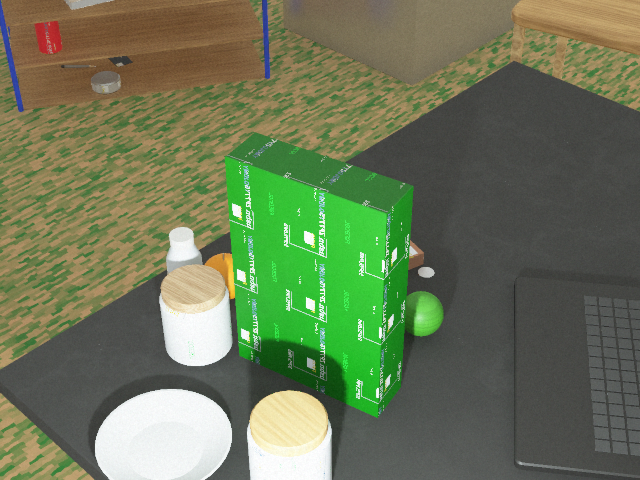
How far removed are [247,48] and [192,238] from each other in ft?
6.816

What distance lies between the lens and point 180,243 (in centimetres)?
127.4

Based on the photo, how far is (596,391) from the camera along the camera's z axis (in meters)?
1.226

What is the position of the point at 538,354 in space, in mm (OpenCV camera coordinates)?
(269, 141, 1276)

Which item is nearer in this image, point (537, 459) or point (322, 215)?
point (322, 215)

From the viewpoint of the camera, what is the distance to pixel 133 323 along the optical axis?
1.340 meters

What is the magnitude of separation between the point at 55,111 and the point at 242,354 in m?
1.898

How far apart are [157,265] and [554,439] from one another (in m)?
1.438

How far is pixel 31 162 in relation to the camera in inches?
109.58

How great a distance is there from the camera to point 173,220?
2579 mm

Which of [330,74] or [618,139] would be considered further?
[330,74]

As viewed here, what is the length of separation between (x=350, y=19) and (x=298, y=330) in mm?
2095

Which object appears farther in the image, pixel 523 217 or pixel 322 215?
pixel 523 217

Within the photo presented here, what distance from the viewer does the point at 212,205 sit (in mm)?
2627

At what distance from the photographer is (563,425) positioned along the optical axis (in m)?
1.186

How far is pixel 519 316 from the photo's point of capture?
1.330 m

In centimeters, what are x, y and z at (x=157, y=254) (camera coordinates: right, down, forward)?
(-38.8, 3.5, 247.4)

